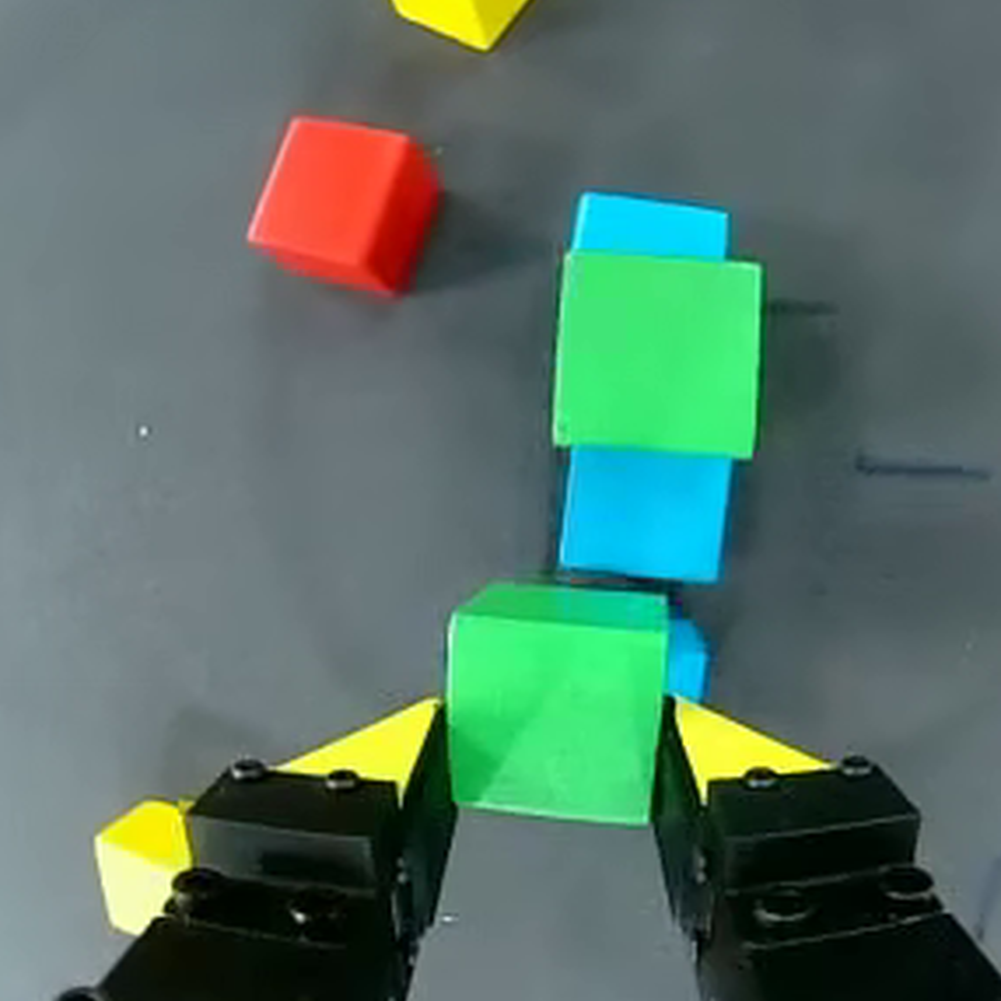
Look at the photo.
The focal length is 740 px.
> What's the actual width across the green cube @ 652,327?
approximately 1.2 inches
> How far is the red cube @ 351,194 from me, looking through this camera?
approximately 5.6 inches
